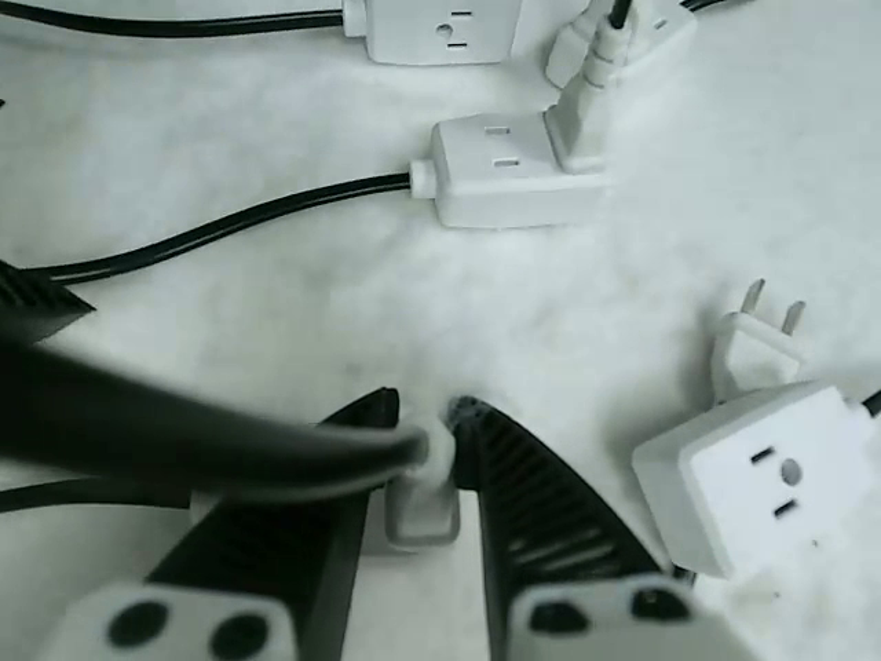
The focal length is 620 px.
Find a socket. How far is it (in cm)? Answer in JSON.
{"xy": [766, 477], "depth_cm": 13.7}
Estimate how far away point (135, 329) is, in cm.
15.9
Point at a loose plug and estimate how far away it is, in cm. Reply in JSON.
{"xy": [749, 344], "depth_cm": 16.7}
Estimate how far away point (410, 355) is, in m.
0.165
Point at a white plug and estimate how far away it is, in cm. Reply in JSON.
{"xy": [421, 517], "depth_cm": 12.0}
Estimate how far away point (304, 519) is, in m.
0.096
